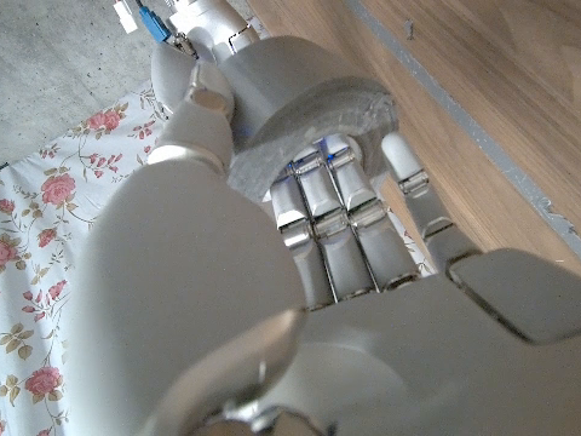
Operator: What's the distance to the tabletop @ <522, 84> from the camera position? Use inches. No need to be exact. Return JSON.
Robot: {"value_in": 9}
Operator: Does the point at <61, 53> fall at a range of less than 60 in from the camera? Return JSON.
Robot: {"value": true}
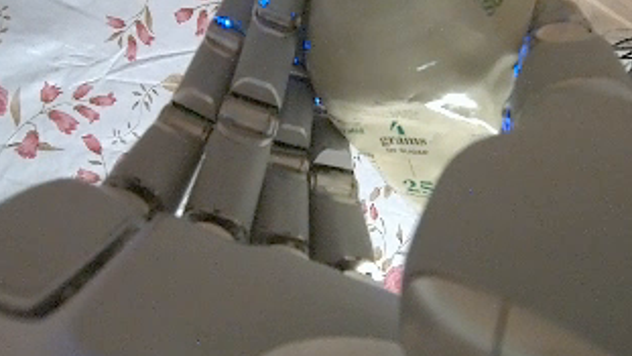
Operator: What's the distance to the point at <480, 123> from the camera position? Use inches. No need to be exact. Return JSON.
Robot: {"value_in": 4}
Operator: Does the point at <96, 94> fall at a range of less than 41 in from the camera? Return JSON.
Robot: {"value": true}
